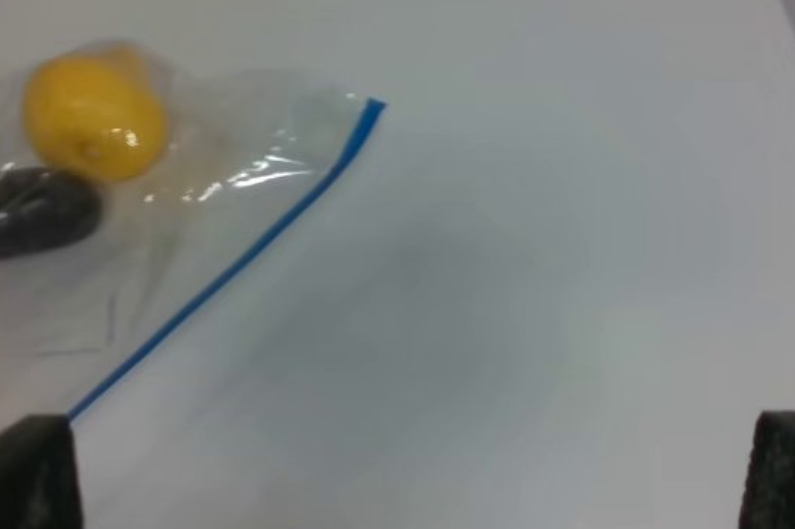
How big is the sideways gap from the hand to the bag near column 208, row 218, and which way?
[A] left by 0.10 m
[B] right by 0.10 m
A
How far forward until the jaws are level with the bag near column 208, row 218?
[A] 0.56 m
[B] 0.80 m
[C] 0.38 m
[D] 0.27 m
C
